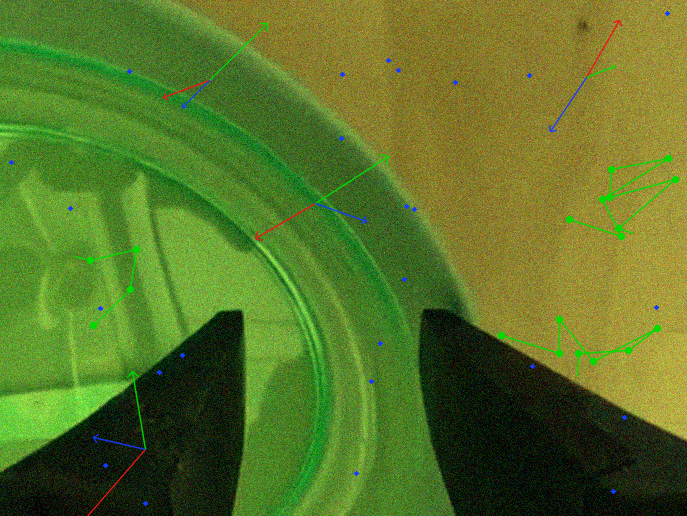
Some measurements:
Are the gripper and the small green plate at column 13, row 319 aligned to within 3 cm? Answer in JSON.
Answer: {"value": false}
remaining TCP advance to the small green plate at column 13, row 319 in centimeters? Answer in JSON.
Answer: {"value_cm": 1.8}
